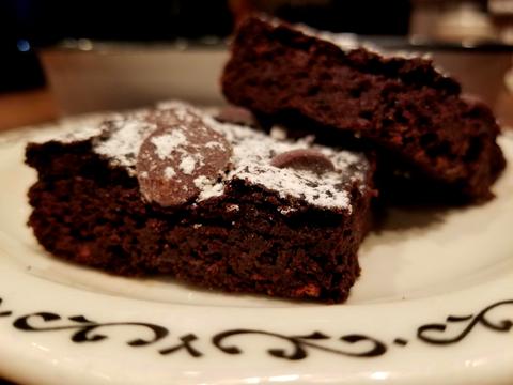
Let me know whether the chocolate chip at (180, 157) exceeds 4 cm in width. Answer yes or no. No.
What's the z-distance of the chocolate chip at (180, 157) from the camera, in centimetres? The depth is 15.9 cm.
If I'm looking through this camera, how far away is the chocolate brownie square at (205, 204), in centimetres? That's 15.3 cm.
